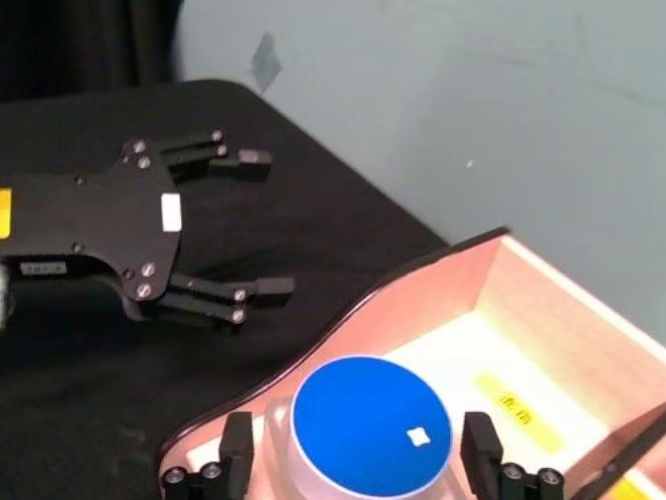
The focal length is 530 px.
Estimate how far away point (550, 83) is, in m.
0.37
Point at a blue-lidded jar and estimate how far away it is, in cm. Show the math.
Location: (370, 428)
Edges: (288, 440), (452, 440)
Apparent size = 452 - 288 = 164 px
Real size ~ 4.7 cm
Depth = focal length * real size / apparent size = 530 * 4.7 / 164 = 15.2 cm
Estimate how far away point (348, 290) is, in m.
0.43
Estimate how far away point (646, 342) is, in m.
0.22
